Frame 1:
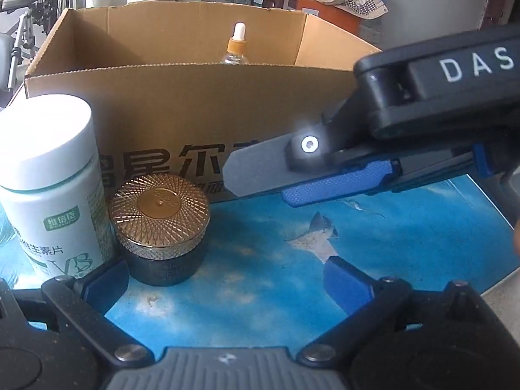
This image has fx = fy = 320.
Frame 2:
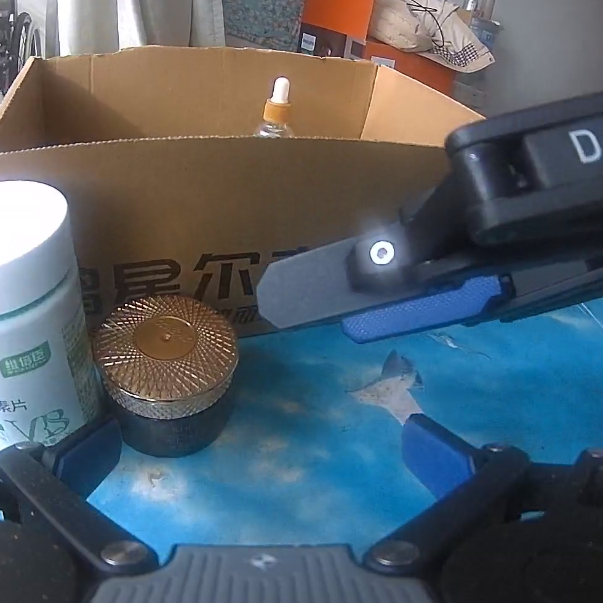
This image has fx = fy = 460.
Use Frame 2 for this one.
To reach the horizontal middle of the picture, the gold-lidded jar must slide right.
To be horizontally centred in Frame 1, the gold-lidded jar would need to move right.
